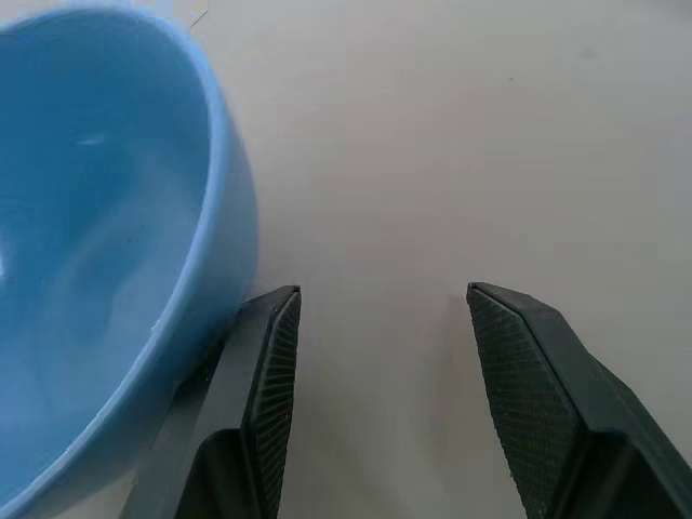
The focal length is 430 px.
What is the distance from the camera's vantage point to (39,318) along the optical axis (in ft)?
0.470

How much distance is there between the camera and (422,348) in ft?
0.346

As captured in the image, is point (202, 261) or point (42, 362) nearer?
point (202, 261)

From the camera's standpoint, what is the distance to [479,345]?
95 mm

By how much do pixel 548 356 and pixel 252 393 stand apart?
0.045 m

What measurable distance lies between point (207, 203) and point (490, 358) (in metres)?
0.062

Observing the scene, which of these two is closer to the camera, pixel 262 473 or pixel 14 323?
pixel 262 473

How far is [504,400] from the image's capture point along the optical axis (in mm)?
80

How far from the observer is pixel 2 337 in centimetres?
13.8

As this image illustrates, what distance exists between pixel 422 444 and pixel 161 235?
0.104m

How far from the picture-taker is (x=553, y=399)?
6.2 centimetres

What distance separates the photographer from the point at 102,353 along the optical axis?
0.135 meters

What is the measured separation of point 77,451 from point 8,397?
0.329ft

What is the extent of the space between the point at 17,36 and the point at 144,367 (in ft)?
0.348

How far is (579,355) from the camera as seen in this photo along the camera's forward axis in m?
0.066

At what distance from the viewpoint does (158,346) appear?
0.063m

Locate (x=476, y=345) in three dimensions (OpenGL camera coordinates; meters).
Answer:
(0.031, -0.020, -0.103)

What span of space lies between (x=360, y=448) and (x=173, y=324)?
5.5cm

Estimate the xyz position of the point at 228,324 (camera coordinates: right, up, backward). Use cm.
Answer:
(-2.1, -1.1, -7.6)

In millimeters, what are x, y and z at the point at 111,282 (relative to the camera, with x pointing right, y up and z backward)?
(-79, -7, -143)

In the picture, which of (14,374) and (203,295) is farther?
(14,374)
